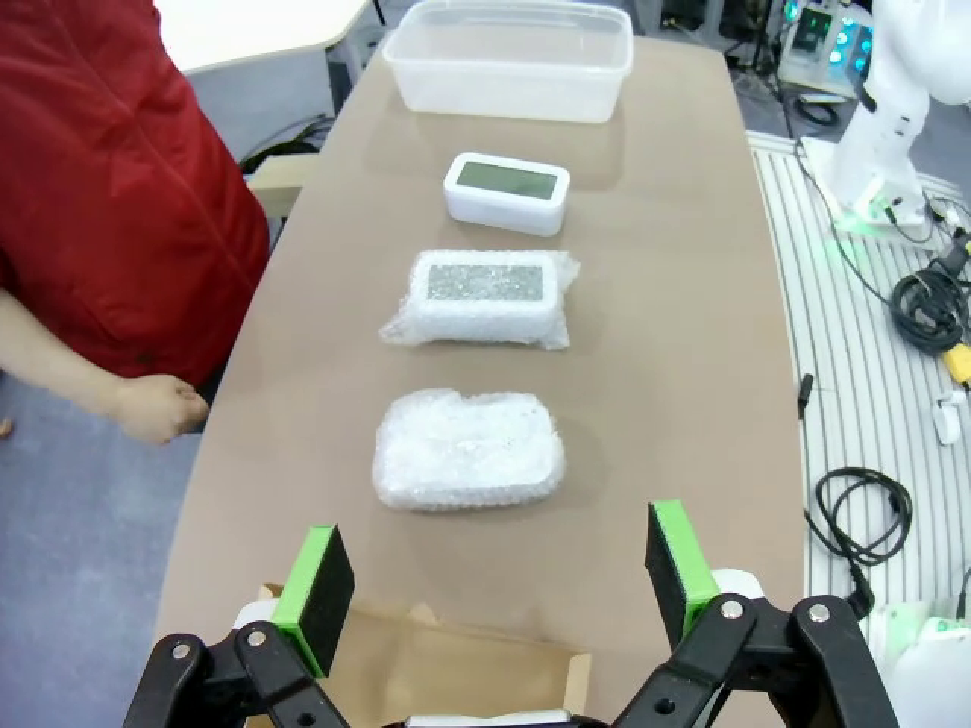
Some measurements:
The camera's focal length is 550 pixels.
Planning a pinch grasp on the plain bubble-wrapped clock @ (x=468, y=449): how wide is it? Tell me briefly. 9.0 centimetres or so.
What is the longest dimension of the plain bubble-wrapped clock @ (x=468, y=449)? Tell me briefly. 15.2 centimetres, roughly.
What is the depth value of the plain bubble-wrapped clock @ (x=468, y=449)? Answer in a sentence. It's 43.5 centimetres away.
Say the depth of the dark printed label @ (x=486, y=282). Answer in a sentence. The depth is 51.6 centimetres.
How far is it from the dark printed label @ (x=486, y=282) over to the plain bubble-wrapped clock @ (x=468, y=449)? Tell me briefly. Around 16.8 centimetres.
